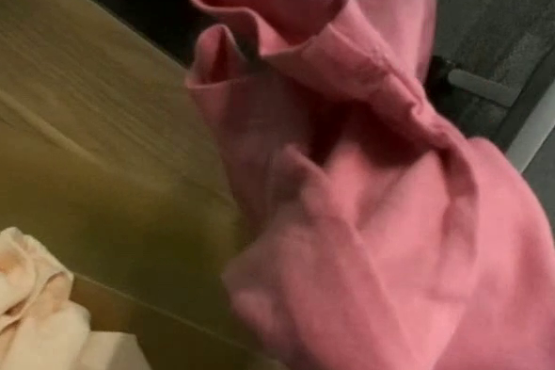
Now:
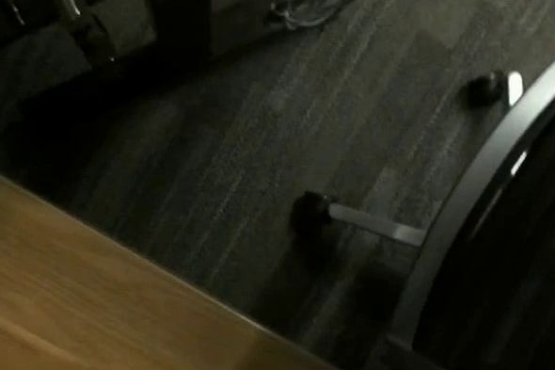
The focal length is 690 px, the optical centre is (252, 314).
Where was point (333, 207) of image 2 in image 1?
[454, 73]
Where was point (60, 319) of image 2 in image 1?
[82, 117]
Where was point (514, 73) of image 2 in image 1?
out of view
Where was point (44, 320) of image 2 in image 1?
[67, 116]
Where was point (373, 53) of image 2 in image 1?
out of view
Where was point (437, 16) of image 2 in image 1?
out of view
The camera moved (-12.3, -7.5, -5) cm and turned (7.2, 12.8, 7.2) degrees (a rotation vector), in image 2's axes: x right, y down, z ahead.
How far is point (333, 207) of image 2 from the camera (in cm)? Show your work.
Match in image 1: (454, 73)
Lens distortion: small
With the camera's turn undone = (454, 73) rotated by (-7.2, -12.8, -7.2) degrees = (266, 161)
Disparity in x = 266 − 333 = -67 px
Pixels from centre = 266 − 252 = 14 px
Depth = (focal length × move right − pixels from centre × move ahead) / disparity = (690 × (-12.3) − 14 × (-5)) / (-67) = (-8487 − (-70)) / (-67) = -8417 / (-67) = 125.6 cm
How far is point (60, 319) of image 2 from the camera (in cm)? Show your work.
Match in image 1: (82, 117)
Lens distortion: small
With the camera's turn undone = (82, 117) rotated by (-7.2, -12.8, -7.2) degrees = (-107, 229)
Disparity in x = -107 − 60 = -167 px
Pixels from centre = -107 − 252 = -359 px
Depth = (focal length × move right − pixels from centre × move ahead) / disparity = (690 × (-12.3) − (-359) × (-5)) / (-167) = (-8487 − 1795) / (-167) = -10282 / (-167) = 61.6 cm
